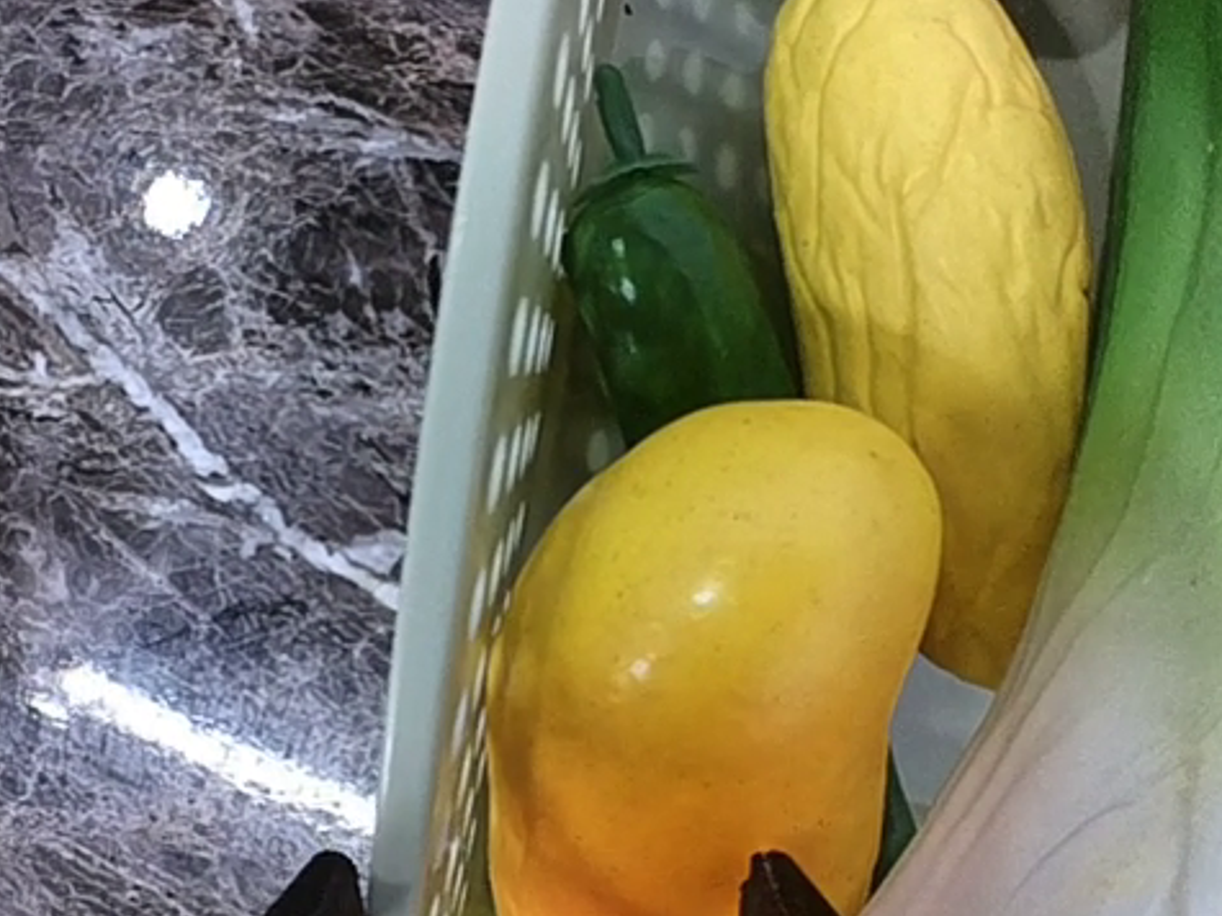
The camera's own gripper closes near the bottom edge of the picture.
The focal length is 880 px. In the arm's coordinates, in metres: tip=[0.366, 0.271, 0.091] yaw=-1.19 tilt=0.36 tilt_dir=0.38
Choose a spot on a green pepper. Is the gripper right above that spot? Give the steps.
Green pepper: at (685, 333)
Spot straight below the gripper: (552, 858)
Offset right in the image: about 0.020 m
Offset up in the image: about 0.065 m
Image right, in the arm's axes = (cos(yaw), sin(yaw)) = (cos(-1.19), sin(-1.19)) = (0.372, -0.928)
Image up, in the arm's axes = (-sin(yaw), cos(yaw)) = (0.928, 0.372)
Move = offset right * image right + offset up * image up = 0.020 * (0.372, -0.928) + 0.065 * (0.928, 0.372) = (0.068, 0.006) m
New position = tip + move = (0.366, 0.271) + (0.068, 0.006) = (0.434, 0.277) m
Length of the move = sqrt(0.068^2 + 0.006^2) = 0.068 m
Lined up (within 0.02 m)? 0.068 >= 0.02, so no
